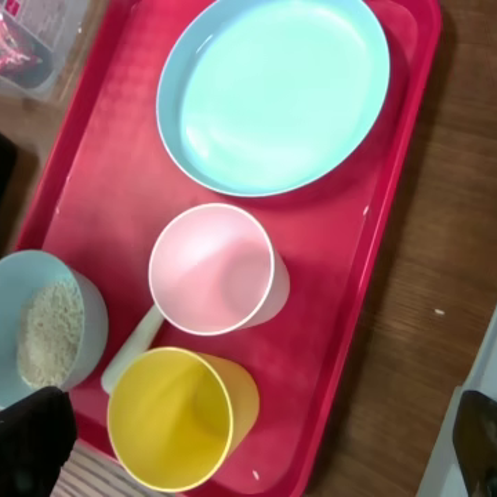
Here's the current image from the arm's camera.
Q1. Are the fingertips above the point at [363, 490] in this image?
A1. yes

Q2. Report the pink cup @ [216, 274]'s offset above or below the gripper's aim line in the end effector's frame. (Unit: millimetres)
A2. down 50 millimetres

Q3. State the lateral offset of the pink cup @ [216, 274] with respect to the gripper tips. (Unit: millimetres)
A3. left 26 millimetres

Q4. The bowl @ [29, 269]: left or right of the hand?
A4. left

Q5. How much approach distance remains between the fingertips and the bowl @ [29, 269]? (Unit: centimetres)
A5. 25.1 centimetres

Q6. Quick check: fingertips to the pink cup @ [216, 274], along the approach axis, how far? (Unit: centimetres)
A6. 15.6 centimetres

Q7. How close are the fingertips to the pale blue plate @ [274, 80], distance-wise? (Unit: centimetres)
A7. 31.6 centimetres

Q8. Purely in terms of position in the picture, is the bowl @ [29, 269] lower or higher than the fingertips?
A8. higher

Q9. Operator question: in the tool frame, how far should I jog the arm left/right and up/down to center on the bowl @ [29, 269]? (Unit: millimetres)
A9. left 189 millimetres, down 97 millimetres

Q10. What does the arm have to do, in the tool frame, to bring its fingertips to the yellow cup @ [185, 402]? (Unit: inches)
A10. left 2.1 inches, down 6.3 inches, forward 6.7 inches

